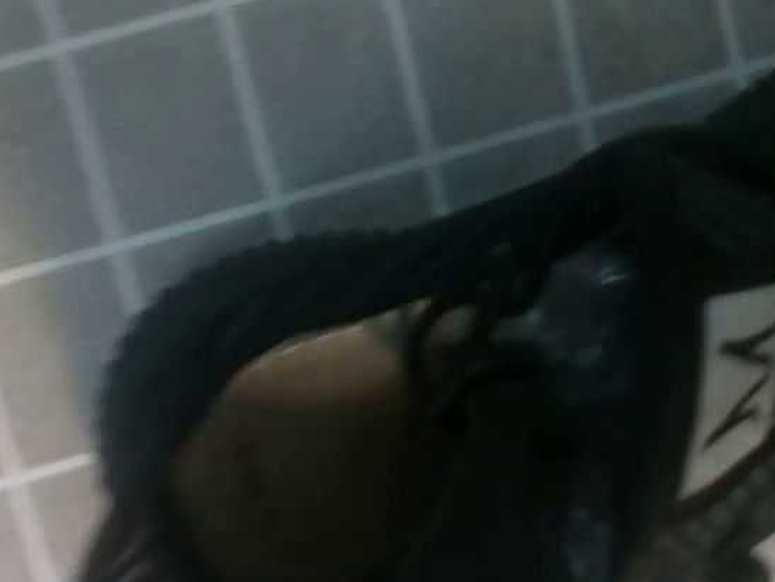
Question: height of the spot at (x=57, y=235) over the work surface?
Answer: 0.000 m

